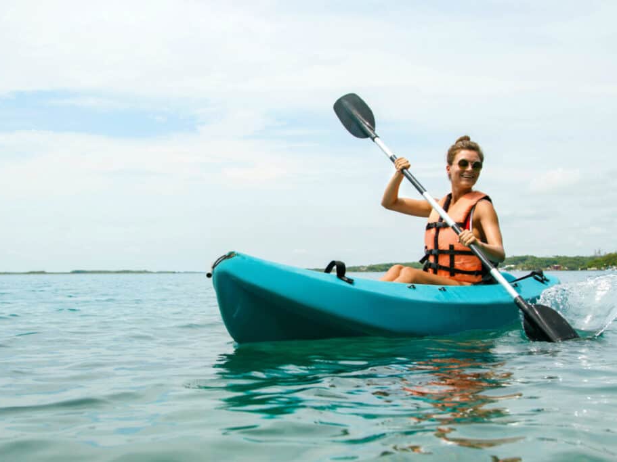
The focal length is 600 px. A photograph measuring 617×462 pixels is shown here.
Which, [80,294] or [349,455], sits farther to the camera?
[80,294]

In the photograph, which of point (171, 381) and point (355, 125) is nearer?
point (171, 381)

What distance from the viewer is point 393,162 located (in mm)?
5653

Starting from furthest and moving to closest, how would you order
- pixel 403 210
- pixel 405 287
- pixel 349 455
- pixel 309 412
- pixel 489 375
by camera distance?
pixel 403 210 → pixel 405 287 → pixel 489 375 → pixel 309 412 → pixel 349 455

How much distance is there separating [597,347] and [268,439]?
310 centimetres

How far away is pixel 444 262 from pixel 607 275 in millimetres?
1859

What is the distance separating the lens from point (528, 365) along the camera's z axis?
359 cm

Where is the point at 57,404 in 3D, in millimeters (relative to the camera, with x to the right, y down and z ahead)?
(-1173, 812, 2779)

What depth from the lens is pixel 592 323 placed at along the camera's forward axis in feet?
18.6

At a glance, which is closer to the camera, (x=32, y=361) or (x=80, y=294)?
(x=32, y=361)

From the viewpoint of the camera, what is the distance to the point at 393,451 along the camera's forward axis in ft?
6.70

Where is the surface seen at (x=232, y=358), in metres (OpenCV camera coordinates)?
(-0.51, 0.86, 4.03)

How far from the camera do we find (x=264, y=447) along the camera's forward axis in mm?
2105

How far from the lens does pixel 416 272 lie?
4.83 metres

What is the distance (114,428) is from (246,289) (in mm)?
1809

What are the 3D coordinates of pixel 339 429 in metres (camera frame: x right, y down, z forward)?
(0.12, 0.76, 2.28)

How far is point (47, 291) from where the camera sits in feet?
49.8

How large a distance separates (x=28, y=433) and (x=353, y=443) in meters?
1.27

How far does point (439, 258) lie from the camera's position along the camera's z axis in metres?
5.21

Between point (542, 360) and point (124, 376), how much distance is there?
8.37 feet

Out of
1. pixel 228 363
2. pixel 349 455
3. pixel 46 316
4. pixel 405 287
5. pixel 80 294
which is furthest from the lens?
pixel 80 294

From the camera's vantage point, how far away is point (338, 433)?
7.33ft

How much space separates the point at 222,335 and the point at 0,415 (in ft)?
9.61
